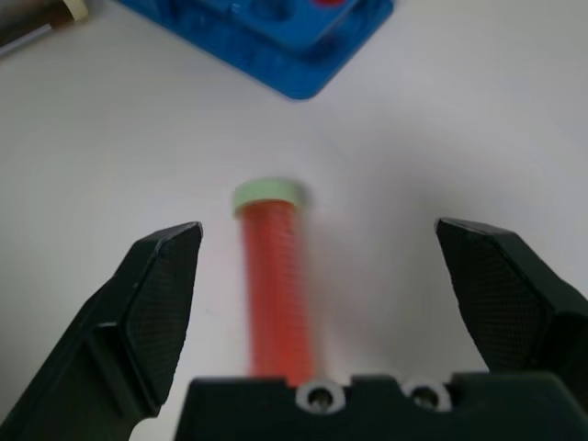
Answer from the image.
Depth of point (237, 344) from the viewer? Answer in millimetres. 168 mm from the camera.
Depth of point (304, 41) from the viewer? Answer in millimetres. 202 mm from the camera.
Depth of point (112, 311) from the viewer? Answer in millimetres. 61 mm from the camera.
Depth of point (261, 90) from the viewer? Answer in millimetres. 237 mm from the camera.
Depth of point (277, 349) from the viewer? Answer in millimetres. 153 mm from the camera.
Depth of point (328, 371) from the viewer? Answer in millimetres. 164 mm from the camera.
